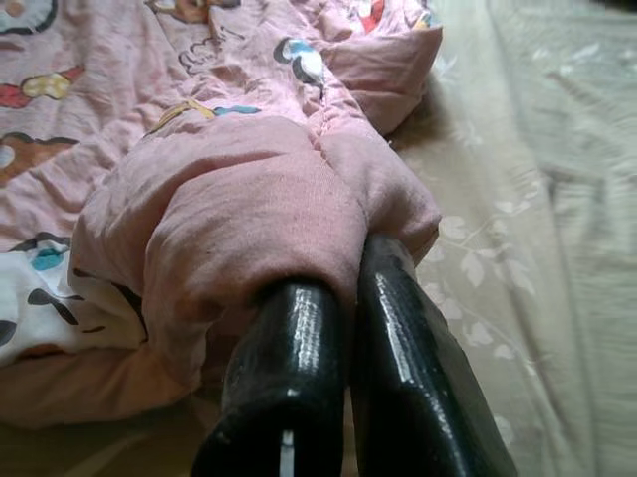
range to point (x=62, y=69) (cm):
55
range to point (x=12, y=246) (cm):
33
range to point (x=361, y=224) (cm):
8
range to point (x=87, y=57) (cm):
56
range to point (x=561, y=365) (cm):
31
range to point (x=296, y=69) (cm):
43
